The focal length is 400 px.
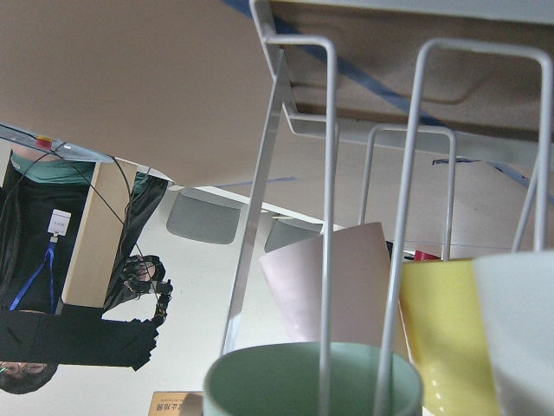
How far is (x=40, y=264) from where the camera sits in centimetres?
131.6

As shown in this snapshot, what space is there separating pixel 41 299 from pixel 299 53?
142.0 centimetres

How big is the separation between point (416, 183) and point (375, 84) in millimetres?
181

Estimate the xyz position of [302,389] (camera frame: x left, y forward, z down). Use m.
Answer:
(-0.011, 0.174, 0.077)

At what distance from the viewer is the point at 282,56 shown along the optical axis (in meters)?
0.189

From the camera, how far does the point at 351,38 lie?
0.166m

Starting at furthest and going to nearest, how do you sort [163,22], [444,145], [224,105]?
[224,105] > [444,145] > [163,22]

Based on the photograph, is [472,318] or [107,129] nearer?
[472,318]

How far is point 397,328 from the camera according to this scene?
22.2 cm

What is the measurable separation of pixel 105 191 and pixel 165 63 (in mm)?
952

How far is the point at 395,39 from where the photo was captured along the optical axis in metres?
0.160

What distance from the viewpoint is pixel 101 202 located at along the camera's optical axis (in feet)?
3.604

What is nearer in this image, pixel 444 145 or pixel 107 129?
pixel 444 145

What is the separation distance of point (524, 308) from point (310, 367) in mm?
95

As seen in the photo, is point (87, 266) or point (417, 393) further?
point (87, 266)

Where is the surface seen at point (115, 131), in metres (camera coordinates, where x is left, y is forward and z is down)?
(0.156, 0.388, -0.076)

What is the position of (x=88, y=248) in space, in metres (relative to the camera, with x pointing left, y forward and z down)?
(0.501, 1.068, 0.101)

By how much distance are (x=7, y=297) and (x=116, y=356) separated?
1.575 ft

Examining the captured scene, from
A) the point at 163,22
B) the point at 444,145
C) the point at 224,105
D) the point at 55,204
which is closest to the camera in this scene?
the point at 163,22

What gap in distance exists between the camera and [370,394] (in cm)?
16.1

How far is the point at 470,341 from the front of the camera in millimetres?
186

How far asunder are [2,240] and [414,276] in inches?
56.02

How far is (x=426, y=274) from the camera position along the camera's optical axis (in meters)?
0.203
